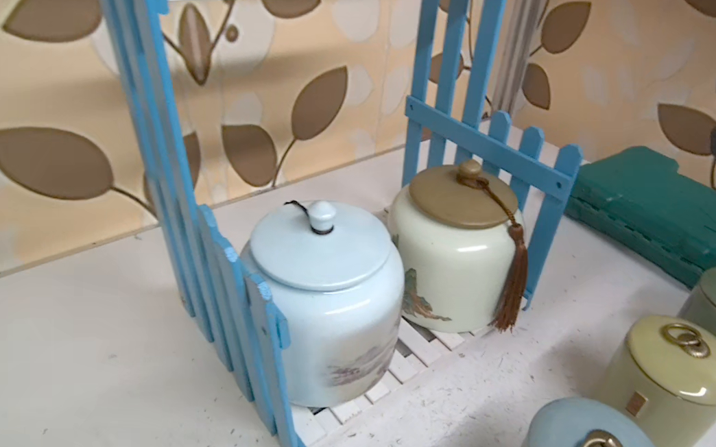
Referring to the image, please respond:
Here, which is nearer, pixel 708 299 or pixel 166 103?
pixel 166 103

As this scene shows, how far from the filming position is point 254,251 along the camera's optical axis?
1.013ft

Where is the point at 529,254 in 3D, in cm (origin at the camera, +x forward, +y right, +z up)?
(45.3, 17.3, -3.1)

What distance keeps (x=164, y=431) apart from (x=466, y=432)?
0.24 metres

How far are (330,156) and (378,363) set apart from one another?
454mm

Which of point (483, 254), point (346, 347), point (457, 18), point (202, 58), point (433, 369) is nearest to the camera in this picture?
point (346, 347)

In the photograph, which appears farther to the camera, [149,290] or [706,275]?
[149,290]

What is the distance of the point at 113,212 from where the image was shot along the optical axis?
1.831 ft

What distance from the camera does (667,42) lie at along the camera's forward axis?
0.72 metres

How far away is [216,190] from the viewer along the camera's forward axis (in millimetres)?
633

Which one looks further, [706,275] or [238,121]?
[238,121]

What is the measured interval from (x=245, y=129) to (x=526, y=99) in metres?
0.58

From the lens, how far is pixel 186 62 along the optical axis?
55.0cm

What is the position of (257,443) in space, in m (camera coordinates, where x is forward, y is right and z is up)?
(0.337, -0.076, -0.159)

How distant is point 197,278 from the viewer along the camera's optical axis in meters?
0.39

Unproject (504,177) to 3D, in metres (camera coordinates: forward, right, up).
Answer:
(0.636, 0.203, 0.055)

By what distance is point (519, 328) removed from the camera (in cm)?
45.3

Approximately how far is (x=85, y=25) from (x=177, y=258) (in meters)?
0.23

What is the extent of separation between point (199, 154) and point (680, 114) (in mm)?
719

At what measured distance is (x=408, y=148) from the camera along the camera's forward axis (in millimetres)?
556

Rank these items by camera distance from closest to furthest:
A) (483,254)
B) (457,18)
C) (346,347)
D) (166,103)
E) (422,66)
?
(166,103), (346,347), (483,254), (457,18), (422,66)

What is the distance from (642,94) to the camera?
76.1 cm

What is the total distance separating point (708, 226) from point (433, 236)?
1.233 feet
